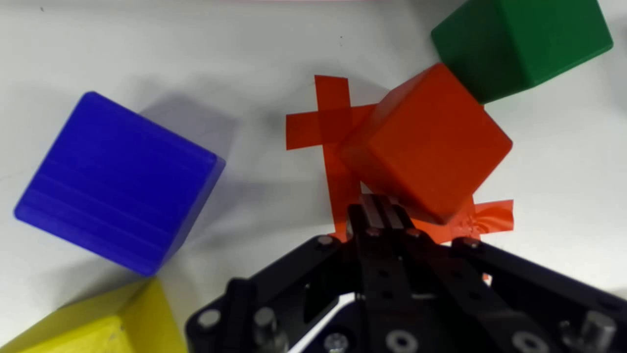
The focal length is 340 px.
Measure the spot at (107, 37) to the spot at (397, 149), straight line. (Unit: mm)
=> The distance is about 147 mm.
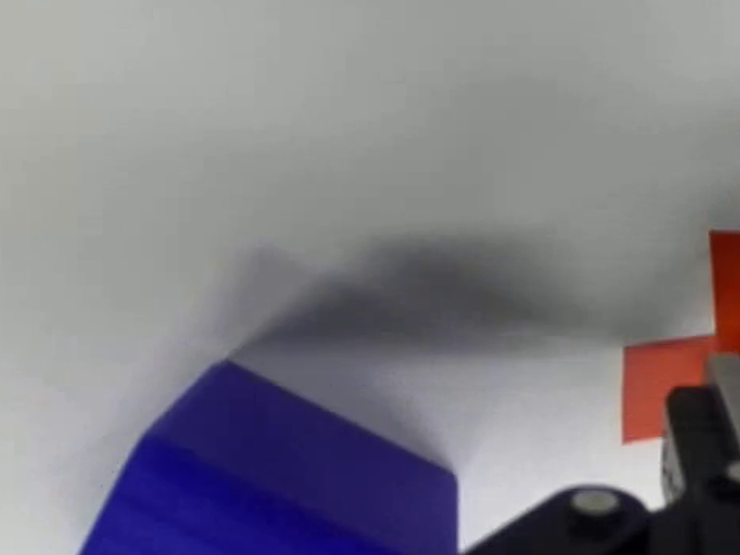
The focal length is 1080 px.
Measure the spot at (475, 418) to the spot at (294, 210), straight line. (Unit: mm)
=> The distance is about 51 mm.
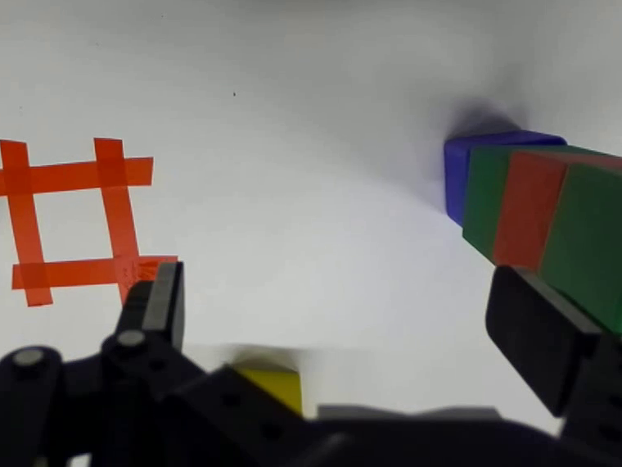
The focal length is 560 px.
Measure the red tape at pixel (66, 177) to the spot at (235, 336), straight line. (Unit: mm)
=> The distance is about 154 mm.
